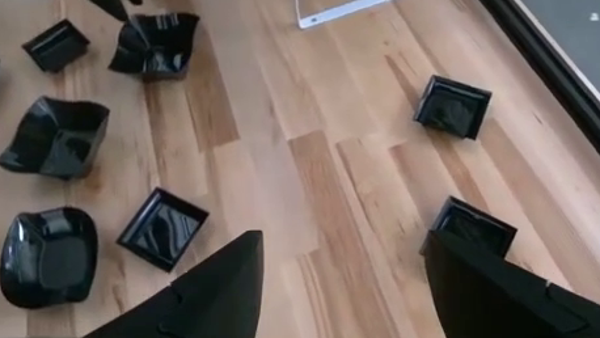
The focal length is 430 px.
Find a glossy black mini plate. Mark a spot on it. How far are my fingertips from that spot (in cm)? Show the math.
Where the fingertips would meet: at (351, 245), depth ≈ 10.9 cm
Glossy black mini plate: at (452, 102), depth ≈ 42.5 cm
Forward = object depth - fingertip depth = 42.5 - 10.9 = 31.6 cm
Right of the fingertips ≈ 13.2 cm
Down from the fingertips ≈ -8.9 cm
Distance = √(forward² + right² + down²) = √(31.6² + 13.2² + (-8.9)²) = 35.4 cm
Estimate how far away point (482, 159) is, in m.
0.407
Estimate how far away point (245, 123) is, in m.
0.446
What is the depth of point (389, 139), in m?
0.425
